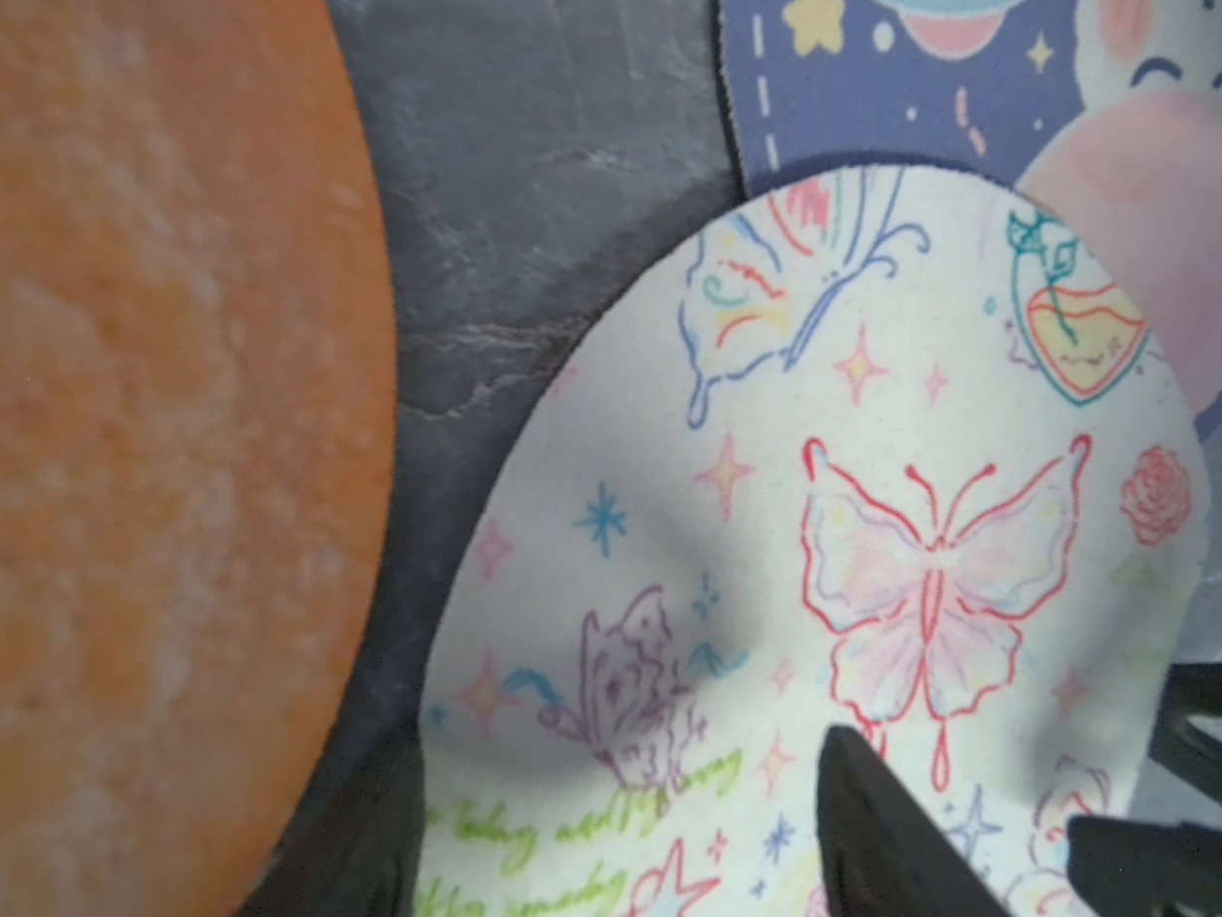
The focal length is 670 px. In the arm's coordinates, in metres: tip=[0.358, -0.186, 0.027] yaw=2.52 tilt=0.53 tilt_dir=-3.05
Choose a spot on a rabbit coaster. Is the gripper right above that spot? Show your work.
Rabbit coaster: pixel (1073, 3)
Spot straight below the gripper: (577, 732)
Error right in the image ≈ 0.095 m
Error up in the image ≈ 0.113 m
Image right, in the arm's axes = (cos(yaw), sin(yaw)) = (cos(2.52), sin(2.52)) = (-0.813, 0.582)
Image up, in the arm's axes = (-sin(yaw), cos(yaw)) = (-0.582, -0.813)
Move = error right · image right + error up · image up = 0.095 · (-0.813, 0.582) + 0.113 · (-0.582, -0.813) = (-0.143, -0.037) m
Target = tip + move = (0.358, -0.186) + (-0.143, -0.037) = (0.215, -0.223) m
Length of the move = √((-0.143)² + (-0.037)²) = 0.148 m
Lined up (within 0.02 m)? 0.148 ≥ 0.02, so no
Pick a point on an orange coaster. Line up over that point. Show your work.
Orange coaster: pixel (19, 295)
Spot straight below the gripper: (577, 732)
Error right in the image ≈ -0.062 m
Error up in the image ≈ 0.064 m
Image right, in the arm's axes = (cos(yaw), sin(yaw)) = (cos(2.52), sin(2.52)) = (-0.813, 0.582)
Image up, in the arm's axes = (-sin(yaw), cos(yaw)) = (-0.582, -0.813)
Move = error right · image right + error up · image up = -0.062 · (-0.813, 0.582) + 0.064 · (-0.582, -0.813) = (0.013, -0.088) m
Target = tip + move = (0.358, -0.186) + (0.013, -0.088) = (0.371, -0.274) m
Length of the move = √(0.013² + (-0.088)²) = 0.089 m
Lined up already (within 0.02 m)? 0.089 ≥ 0.02, so no
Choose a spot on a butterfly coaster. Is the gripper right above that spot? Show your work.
Butterfly coaster: pixel (836, 506)
Spot straight below the gripper: (577, 732)
Error right in the image ≈ 0.048 m
Error up in the image ≈ 0.029 m
Image right, in the arm's axes = (cos(yaw), sin(yaw)) = (cos(2.52), sin(2.52)) = (-0.813, 0.582)
Image up, in the arm's axes = (-sin(yaw), cos(yaw)) = (-0.582, -0.813)
Move = error right · image right + error up · image up = 0.048 · (-0.813, 0.582) + 0.029 · (-0.582, -0.813) = (-0.056, 0.004) m
Target = tip + move = (0.358, -0.186) + (-0.056, 0.004) = (0.302, -0.182) m
Length of the move = √((-0.056)² + 0.004²) = 0.056 m
Lined up (within 0.02 m)? 0.056 ≥ 0.02, so no
